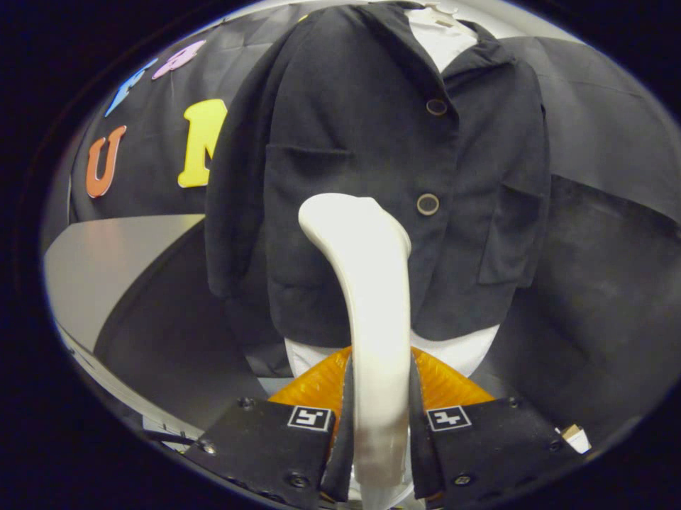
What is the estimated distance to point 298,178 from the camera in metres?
0.194

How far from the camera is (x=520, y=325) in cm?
43.7

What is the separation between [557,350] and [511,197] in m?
0.487

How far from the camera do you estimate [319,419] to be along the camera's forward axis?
0.193ft

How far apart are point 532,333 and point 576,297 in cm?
17.6

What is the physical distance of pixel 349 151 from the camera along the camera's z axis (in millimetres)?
186

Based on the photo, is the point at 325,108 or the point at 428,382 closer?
the point at 428,382

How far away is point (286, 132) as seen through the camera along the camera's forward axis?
0.185 meters

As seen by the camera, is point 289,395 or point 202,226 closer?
point 289,395

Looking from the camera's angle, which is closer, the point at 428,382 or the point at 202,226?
the point at 428,382

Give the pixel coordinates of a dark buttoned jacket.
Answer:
[364, 142]

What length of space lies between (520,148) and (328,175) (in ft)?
0.789

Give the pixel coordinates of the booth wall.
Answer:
(606, 234)

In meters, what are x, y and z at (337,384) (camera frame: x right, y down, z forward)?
(-0.005, 0.071, 0.093)

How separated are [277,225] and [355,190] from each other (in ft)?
0.259

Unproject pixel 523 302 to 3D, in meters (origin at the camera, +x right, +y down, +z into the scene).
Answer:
(0.461, 0.144, 0.433)

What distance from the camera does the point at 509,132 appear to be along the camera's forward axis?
0.592 ft

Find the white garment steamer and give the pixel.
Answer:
[368, 283]

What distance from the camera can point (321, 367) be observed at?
0.110 meters

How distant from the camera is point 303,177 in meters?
0.194
